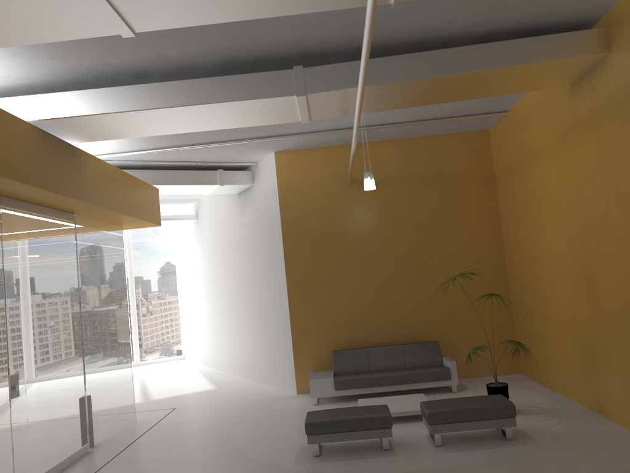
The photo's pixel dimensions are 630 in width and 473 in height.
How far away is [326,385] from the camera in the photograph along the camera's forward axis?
350 inches

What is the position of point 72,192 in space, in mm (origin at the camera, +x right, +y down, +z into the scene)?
(-2955, -537, 6659)

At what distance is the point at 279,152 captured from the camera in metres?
10.3

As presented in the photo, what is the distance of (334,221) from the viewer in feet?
33.3

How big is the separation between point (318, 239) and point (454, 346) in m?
3.14

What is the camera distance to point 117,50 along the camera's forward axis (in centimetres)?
548

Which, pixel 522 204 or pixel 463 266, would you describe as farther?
pixel 463 266

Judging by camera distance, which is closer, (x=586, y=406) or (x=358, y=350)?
(x=586, y=406)

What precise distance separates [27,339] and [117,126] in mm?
2663

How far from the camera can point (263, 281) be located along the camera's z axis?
11.1 meters

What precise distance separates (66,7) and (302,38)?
95.6 inches

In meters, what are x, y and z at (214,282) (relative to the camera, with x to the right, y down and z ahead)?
(-2.57, 1.19, 13.94)

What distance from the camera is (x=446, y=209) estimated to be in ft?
33.1

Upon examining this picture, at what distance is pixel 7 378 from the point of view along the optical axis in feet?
19.1

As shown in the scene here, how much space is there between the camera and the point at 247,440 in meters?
7.27

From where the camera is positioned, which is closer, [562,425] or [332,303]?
[562,425]

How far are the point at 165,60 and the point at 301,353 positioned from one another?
19.5 ft

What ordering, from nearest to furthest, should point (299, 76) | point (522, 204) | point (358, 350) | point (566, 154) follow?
point (299, 76), point (566, 154), point (522, 204), point (358, 350)

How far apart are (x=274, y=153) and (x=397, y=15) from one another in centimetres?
526

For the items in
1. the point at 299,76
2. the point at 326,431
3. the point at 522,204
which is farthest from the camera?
the point at 522,204

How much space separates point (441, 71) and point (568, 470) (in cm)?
417

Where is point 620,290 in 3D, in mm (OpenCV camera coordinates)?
(3380, 596, 6038)

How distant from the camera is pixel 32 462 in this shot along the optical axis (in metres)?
6.13
